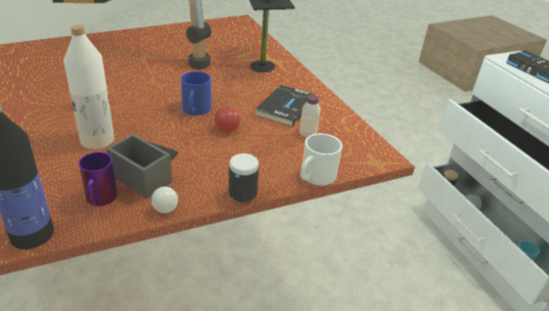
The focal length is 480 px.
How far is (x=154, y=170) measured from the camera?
3.380 feet

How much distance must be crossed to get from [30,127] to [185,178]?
489 mm

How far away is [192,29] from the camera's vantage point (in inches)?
59.28

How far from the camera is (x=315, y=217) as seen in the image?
2298 millimetres

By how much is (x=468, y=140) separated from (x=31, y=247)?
1.615 m

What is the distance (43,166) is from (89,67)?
27.4cm

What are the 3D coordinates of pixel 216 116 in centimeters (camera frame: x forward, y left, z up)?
(125.6, 15.5, 10.3)

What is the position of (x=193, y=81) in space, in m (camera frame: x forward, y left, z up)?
(1.368, 0.238, 0.216)

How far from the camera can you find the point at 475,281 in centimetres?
207.2

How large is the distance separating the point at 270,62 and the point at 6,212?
1.024 meters

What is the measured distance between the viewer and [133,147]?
1121mm

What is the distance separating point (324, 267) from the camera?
205.7 cm

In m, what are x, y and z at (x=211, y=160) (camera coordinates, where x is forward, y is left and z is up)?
(1.181, 0.158, -0.013)

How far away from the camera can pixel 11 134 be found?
77.8 centimetres

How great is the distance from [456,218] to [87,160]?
5.009 feet

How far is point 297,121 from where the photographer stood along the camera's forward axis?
4.439 feet

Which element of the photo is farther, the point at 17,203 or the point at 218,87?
the point at 218,87

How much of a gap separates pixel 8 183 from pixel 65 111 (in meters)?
0.561

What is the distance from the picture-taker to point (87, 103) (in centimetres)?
110.5
